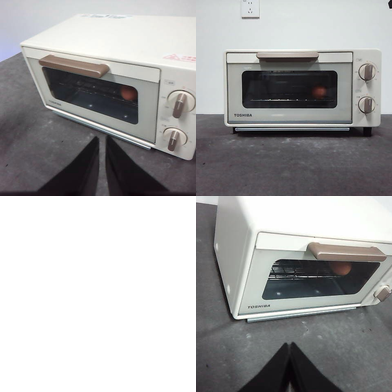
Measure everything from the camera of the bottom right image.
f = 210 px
From this vantage point, how far off is the oven seen at (319,256)? Answer: about 0.275 meters
The oven seen at (319,256) is on the left or the right of the end effector? Answer: right
How far above or below the gripper's pointing line is the oven seen at (319,256) in the wrist camera image? Answer: up 0.026 meters
